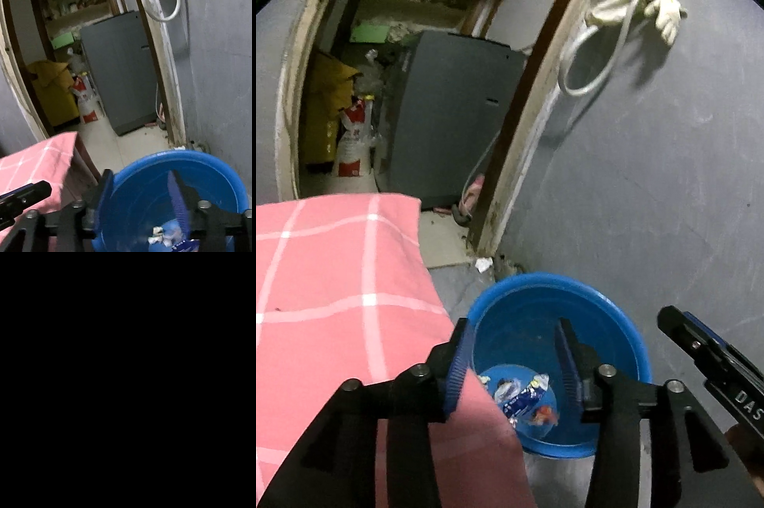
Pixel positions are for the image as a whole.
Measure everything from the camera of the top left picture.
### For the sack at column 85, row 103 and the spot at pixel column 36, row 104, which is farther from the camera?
The sack at column 85, row 103.

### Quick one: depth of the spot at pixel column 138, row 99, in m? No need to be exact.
~1.14 metres.

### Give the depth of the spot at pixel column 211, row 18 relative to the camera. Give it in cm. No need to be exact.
~42 centimetres.

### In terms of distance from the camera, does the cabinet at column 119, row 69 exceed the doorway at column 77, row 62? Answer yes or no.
No.

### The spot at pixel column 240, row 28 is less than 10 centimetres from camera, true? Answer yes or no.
No.

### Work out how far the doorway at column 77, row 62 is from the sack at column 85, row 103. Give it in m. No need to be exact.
~0.45 metres.

